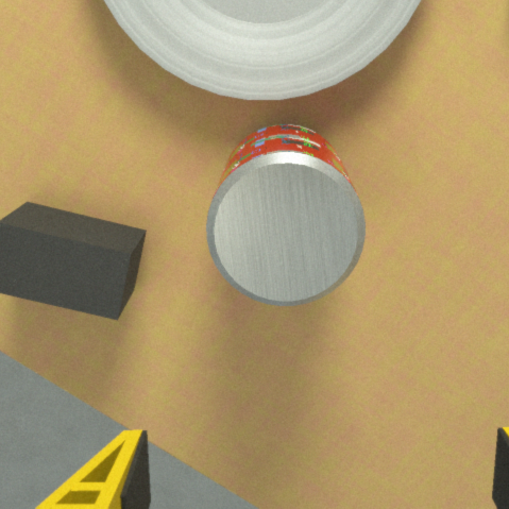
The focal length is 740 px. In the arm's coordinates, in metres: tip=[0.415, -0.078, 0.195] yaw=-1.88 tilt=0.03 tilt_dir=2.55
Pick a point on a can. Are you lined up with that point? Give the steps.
Can: pixel (285, 218)
Going straight down, the gripper lands at: (298, 226)
Offset right in the picture ≈ -0.007 m
Offset up in the picture ≈ 0.004 m
Picture right, in the arm's axes = (cos(yaw), sin(yaw)) = (cos(-1.88), sin(-1.88)) = (-0.304, -0.953)
Picture up, in the arm's axes = (-sin(yaw), cos(yaw)) = (0.953, -0.304)
Move = offset right · picture right + offset up · picture up = -0.007 · (-0.304, -0.953) + 0.004 · (0.953, -0.304) = (0.006, 0.005) m
Goal = tip + move = (0.415, -0.078) + (0.006, 0.005) = (0.421, -0.073) m
Distance to move = √(0.006² + 0.005²) = 0.008 m
Lined up (within 0.02 m)? 0.008 < 0.02, so yes
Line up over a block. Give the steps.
Block: pixel (66, 259)
Going straight down, the gripper lands at: (298, 226)
Offset right in the picture ≈ -0.126 m
Offset up in the picture ≈ -0.034 m
Picture right, in the arm's axes = (cos(yaw), sin(yaw)) = (cos(-1.88), sin(-1.88)) = (-0.304, -0.953)
Picture up, in the arm's axes = (-sin(yaw), cos(yaw)) = (0.953, -0.304)
Move = offset right · picture right + offset up · picture up = -0.126 · (-0.304, -0.953) + (-0.034) · (0.953, -0.304) = (0.006, 0.130) m
Goal = tip + move = (0.415, -0.078) + (0.006, 0.130) = (0.421, 0.052) m
Distance to move = √(0.006² + 0.130²) = 0.130 m
Lined up to begin with (within 0.02 m)? 0.130 ≥ 0.02, so no
